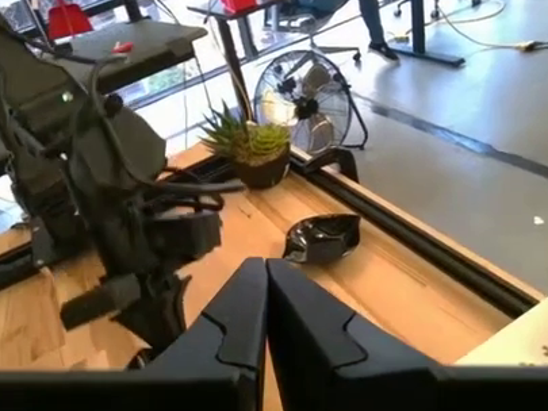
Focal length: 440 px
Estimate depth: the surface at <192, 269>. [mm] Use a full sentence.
The distance from the camera to the surface at <192, 269> is 580 mm.
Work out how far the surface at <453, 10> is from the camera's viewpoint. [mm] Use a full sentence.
The surface at <453, 10> lies at roughly 3833 mm from the camera.
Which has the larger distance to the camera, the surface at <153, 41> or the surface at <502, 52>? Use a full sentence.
Measured from the camera, the farther of the surface at <153, 41> and the surface at <502, 52> is the surface at <502, 52>.
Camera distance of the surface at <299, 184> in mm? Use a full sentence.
The range from the camera to the surface at <299, 184> is 692 mm.
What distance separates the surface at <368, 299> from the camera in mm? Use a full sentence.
By my estimate, the surface at <368, 299> is 483 mm from the camera.
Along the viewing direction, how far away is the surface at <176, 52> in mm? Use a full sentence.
The range from the camera to the surface at <176, 52> is 1075 mm.
